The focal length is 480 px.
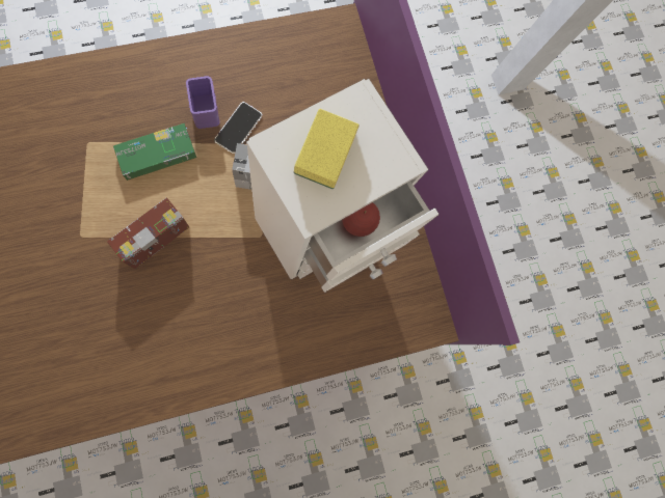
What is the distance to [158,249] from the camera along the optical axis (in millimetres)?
1187

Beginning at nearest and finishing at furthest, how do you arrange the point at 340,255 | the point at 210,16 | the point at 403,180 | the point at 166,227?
1. the point at 403,180
2. the point at 340,255
3. the point at 166,227
4. the point at 210,16

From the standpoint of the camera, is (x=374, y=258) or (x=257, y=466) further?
(x=257, y=466)

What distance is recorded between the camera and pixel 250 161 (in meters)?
0.835

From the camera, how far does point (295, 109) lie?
4.341ft

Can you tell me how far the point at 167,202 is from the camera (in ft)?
3.685

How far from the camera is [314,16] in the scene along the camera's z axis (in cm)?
138.8

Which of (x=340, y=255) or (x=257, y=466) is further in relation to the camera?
(x=257, y=466)

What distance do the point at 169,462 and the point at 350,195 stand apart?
1.598m

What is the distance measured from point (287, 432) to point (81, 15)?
2.135 metres

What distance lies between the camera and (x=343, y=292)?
1.241 m

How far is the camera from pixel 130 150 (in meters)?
1.199

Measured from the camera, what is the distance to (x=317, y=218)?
76.3 centimetres

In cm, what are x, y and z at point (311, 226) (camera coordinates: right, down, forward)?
(-3.4, -3.6, 75.9)

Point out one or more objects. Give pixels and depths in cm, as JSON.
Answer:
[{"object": "box", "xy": [149, 233], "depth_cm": 110.3}, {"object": "phone", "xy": [238, 127], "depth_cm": 128.2}, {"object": "sponge", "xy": [325, 148], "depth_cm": 75.3}]

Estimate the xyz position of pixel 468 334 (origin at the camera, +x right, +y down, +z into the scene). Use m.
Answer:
(0.330, 0.209, 1.191)

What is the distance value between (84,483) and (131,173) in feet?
4.460

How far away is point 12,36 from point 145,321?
1.832m
